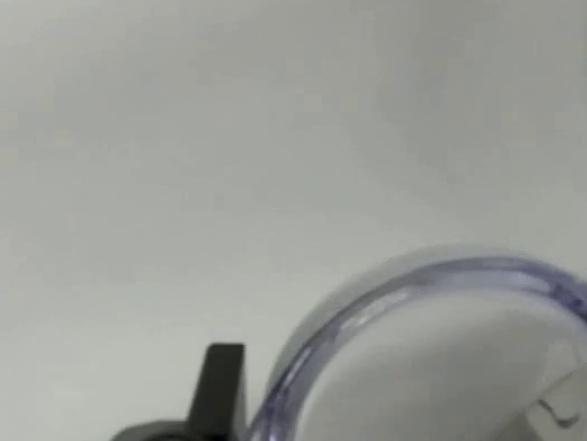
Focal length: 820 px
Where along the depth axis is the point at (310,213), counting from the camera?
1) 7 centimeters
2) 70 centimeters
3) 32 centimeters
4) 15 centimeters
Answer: 3)
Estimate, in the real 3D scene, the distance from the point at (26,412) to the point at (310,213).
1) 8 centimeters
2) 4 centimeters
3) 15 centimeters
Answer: 3)
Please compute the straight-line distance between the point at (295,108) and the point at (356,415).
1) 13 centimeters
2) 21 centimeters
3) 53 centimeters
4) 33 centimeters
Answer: 1)
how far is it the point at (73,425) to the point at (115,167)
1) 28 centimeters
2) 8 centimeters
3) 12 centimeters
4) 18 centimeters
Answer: 3)
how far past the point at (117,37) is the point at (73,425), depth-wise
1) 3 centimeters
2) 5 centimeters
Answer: 2)
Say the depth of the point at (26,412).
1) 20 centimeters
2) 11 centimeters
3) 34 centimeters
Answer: 3)
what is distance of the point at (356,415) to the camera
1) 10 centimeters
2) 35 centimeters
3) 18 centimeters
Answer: 2)
